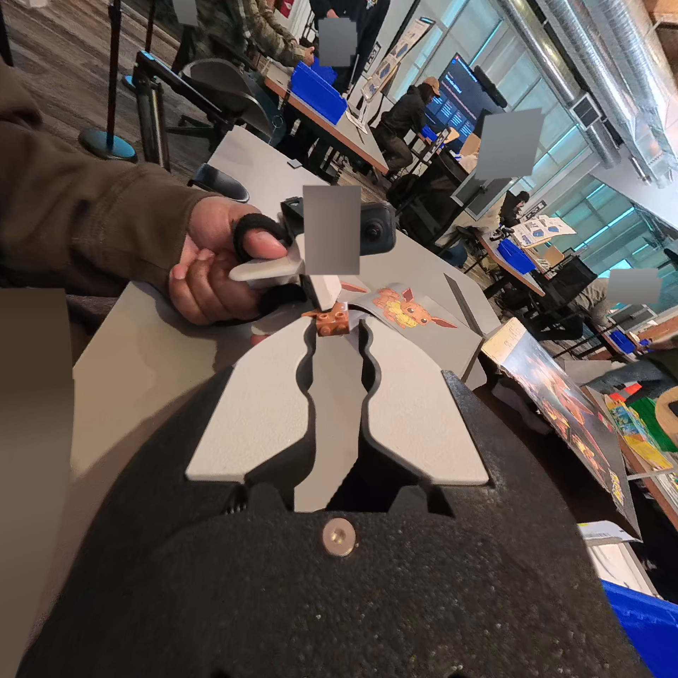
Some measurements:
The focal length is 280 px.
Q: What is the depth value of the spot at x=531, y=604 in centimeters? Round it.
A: About 4cm.
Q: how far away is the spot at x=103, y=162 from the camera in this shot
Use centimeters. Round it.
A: Maybe 22cm.
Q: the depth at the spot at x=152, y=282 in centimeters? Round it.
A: I'd estimate 24cm.
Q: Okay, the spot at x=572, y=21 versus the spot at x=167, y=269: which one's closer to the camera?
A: The spot at x=167, y=269 sits closer.
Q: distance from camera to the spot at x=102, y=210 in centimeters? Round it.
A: 21cm.
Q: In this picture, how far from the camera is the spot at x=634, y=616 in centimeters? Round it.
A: Approximately 23cm.
